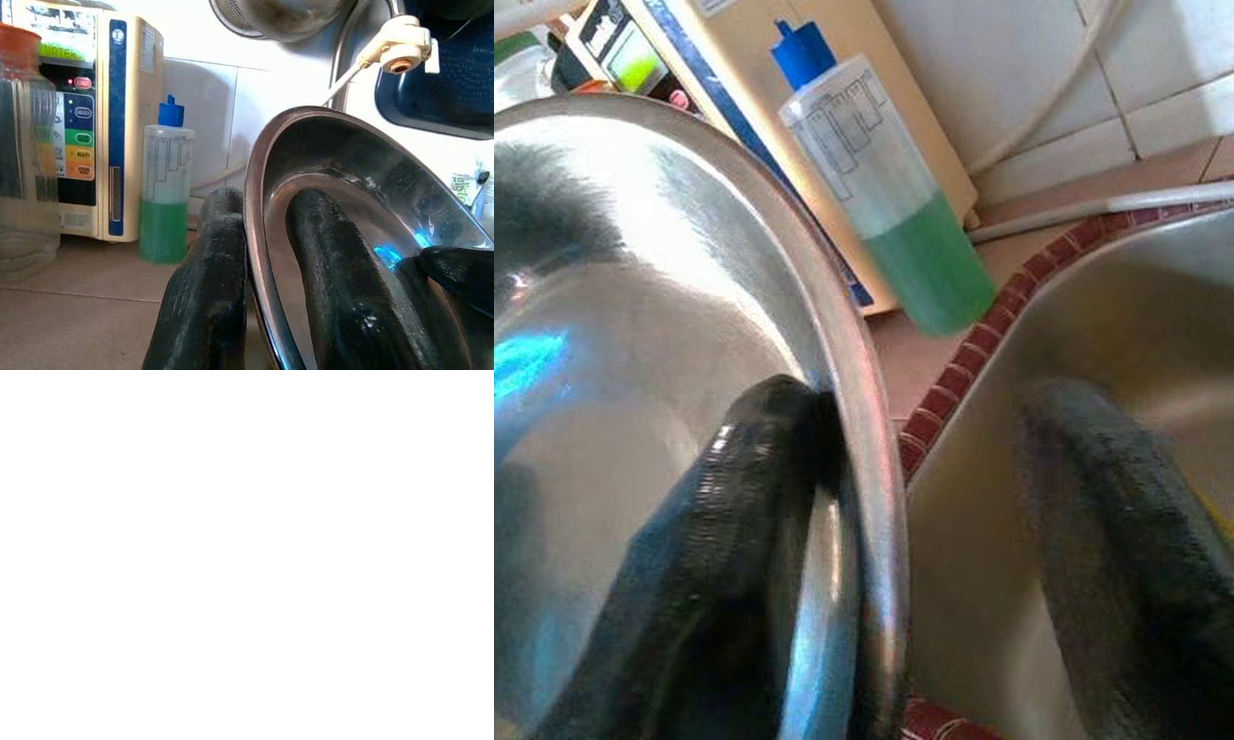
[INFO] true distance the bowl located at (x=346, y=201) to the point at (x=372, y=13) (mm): 412
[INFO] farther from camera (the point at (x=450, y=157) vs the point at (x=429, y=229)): point at (x=450, y=157)
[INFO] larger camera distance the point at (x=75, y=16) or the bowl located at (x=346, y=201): point at (x=75, y=16)
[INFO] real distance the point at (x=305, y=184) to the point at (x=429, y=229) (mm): 88
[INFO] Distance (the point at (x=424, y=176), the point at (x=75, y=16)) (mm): 358
